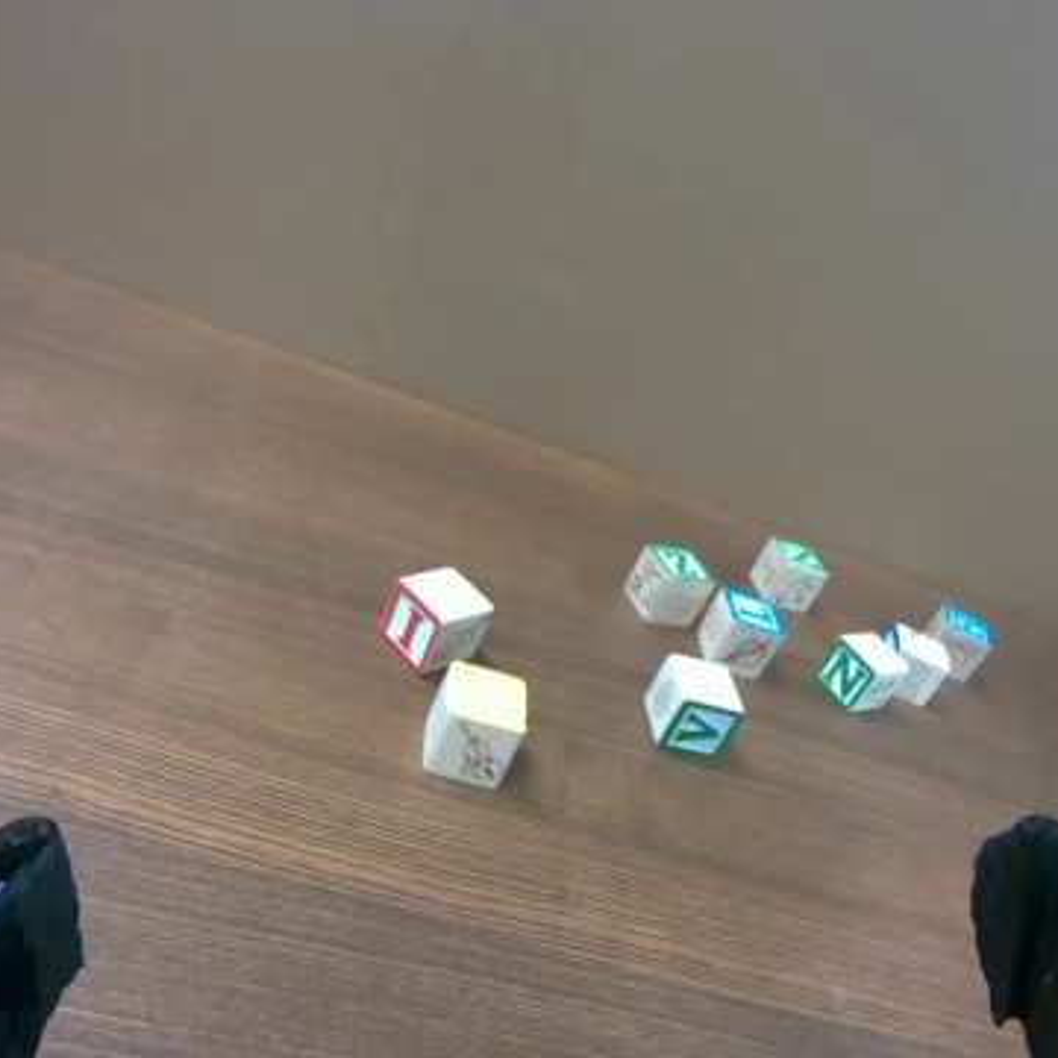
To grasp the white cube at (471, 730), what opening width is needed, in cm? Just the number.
3.4
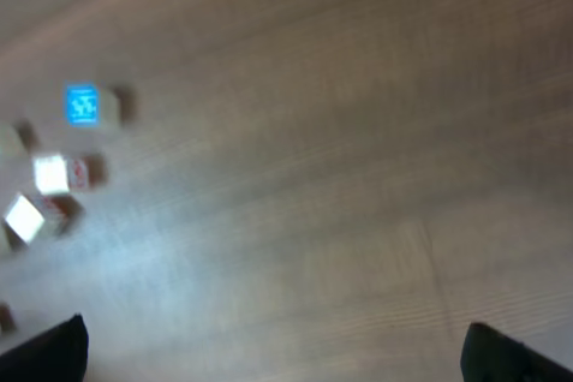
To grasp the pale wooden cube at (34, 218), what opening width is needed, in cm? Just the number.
4.5
